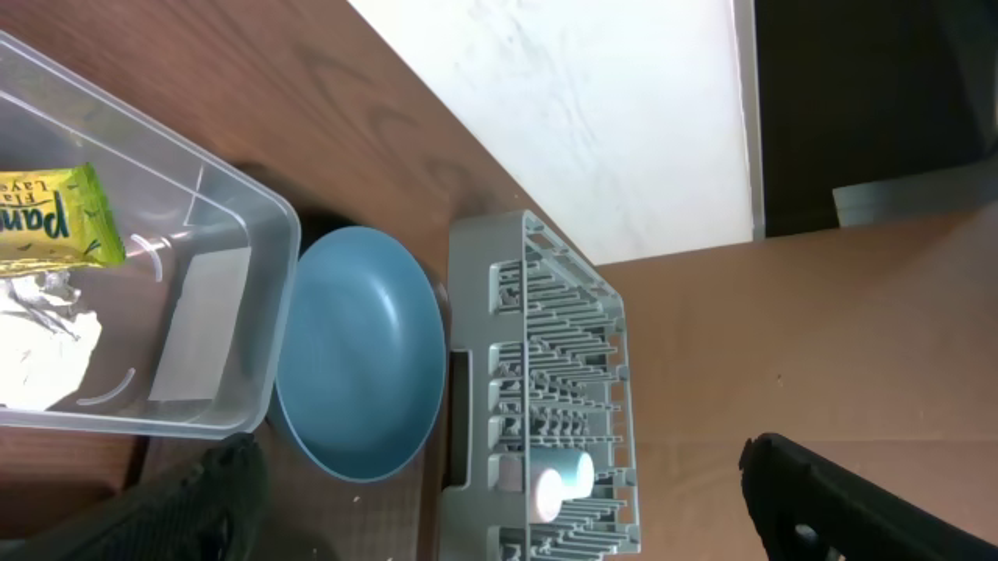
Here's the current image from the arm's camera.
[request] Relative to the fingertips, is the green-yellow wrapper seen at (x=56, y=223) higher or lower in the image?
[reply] higher
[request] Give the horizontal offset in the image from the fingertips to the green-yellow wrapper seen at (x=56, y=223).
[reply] left 0.203 m
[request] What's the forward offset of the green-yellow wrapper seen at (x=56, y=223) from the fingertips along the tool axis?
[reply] 0.145 m
